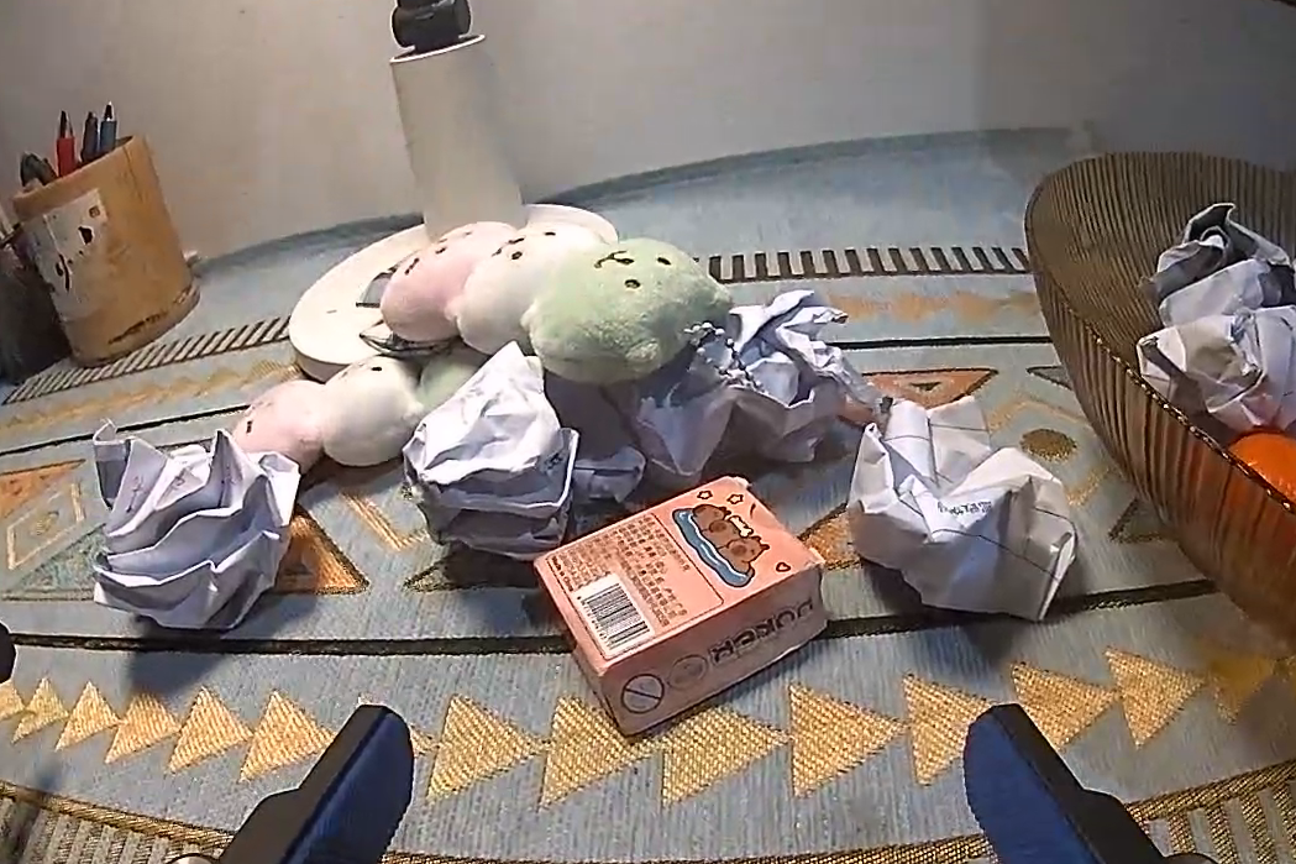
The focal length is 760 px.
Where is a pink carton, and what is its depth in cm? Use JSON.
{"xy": [680, 609], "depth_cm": 16.2}
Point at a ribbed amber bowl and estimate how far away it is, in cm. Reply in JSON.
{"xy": [1292, 580], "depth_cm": 10.5}
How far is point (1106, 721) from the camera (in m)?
0.149
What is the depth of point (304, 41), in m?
0.326
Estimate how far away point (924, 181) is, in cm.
37.2
